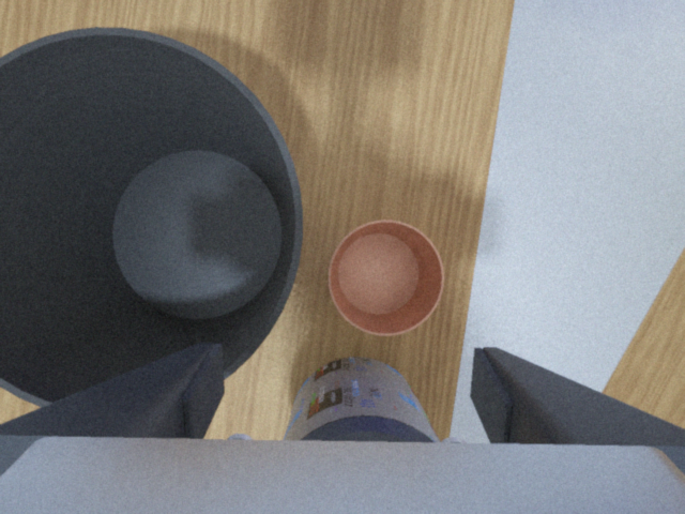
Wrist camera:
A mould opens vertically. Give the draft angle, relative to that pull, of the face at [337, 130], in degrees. 90°
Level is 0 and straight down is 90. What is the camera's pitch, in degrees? 89°
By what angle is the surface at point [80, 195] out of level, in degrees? 81°
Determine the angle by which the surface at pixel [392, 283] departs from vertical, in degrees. 90°
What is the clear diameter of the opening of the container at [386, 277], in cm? 5.4 cm
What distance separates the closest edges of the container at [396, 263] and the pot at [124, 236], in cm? 2.0 cm
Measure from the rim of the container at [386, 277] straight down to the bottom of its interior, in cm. 4.5 cm
